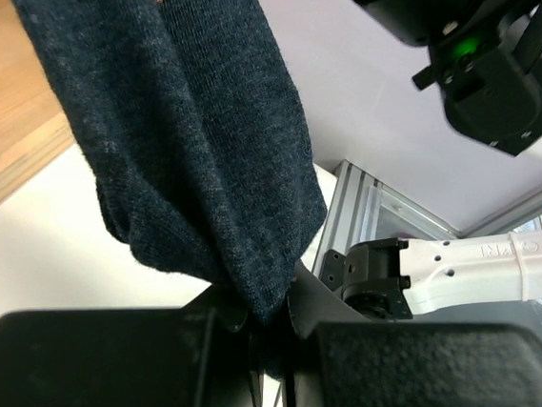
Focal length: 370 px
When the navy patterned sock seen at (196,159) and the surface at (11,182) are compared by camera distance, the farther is the surface at (11,182).
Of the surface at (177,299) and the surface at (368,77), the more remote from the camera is the surface at (368,77).
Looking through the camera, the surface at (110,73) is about 69 mm away.
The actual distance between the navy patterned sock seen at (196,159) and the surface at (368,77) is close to 568 mm.
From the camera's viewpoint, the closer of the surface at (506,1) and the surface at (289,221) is the surface at (289,221).
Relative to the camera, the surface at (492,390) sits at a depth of 30 mm.
